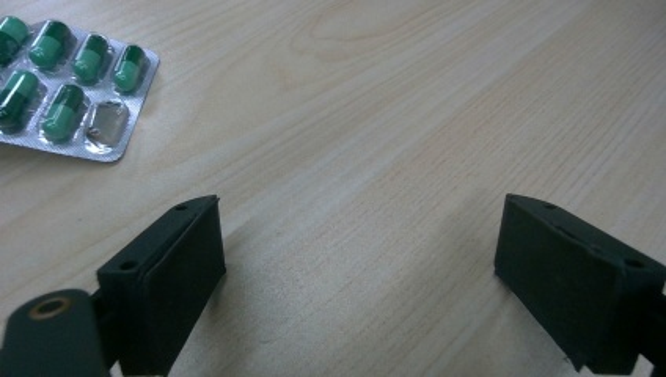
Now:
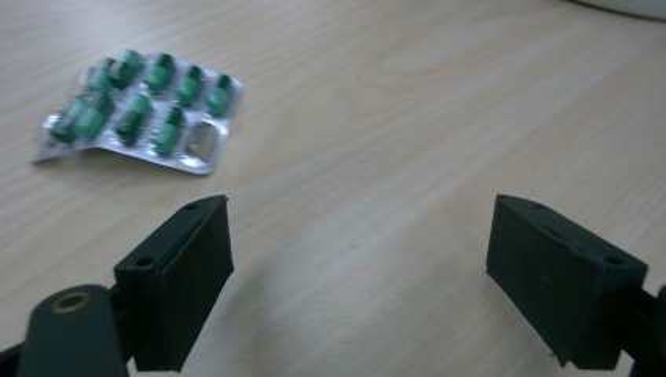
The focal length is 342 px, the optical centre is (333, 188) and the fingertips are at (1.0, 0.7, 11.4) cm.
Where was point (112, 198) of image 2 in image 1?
[0, 195]
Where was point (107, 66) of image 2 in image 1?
out of view
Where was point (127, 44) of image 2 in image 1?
[14, 13]
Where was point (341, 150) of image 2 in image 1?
[269, 126]
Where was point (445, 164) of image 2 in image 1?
[382, 136]
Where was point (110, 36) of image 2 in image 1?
out of view
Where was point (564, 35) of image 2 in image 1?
out of view
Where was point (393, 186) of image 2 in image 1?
[326, 163]
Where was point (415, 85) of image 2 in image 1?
[352, 51]
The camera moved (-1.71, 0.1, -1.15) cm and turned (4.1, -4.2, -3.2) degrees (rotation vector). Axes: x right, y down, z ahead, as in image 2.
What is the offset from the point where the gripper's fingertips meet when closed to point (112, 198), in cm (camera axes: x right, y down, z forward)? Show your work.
Same point in image 1: (0, 195)
Lens distortion: small
With the camera's turn undone = (0, 195) rotated by (-4.1, 4.2, 3.2) degrees = (45, 202)
Parallax in x = 45 − 112 = -67 px
Pixels from centre = 45 − 333 = -288 px
Depth = (focal length × move right − pixels from centre × move ahead) ÷ parallax = (342 × (-1.71) − (-288) × (-1.15)) ÷ (-67) = (-584.82 − 331.2) ÷ (-67) = -916.02 ÷ (-67) = 13.7 cm
Right of the camera = (x − centre x) × depth ÷ focal length = (112 − 333) × 13.7 ÷ 342 = -8.9 cm
Down from the camera = (y − centre y) × depth ÷ focal length = (198 − 188) × 13.7 ÷ 342 = 0.4 cm
From the fingertips = (right, down, depth) − fingertips = (-8.9, 0.4, 13.7) − (1.0, 0.7, 11.4) = (-9.9, -0.3, 2.3) cm
If I closed now, would that point be between the fingertips? no
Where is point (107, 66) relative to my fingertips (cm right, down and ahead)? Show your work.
Same point in image 1: out of view, so can't triangulate
Depth by eye ≈ 15.2 cm
Right of the camera = (x − centre x) × depth ÷ focal length = (107 − 333) × 15.2 ÷ 342 = -10.0 cm
Down from the camera = (y − centre y) × depth ÷ focal length = (66 − 188) × 15.2 ÷ 342 = -5.4 cm
From the fingertips = (right, down, depth) − fingertips = (-10.0, -5.4, 15.2) − (1.0, 0.7, 11.4) = (-11.0, -6.1, 3.8) cm
If I closed now, would that point be between the fingertips? no
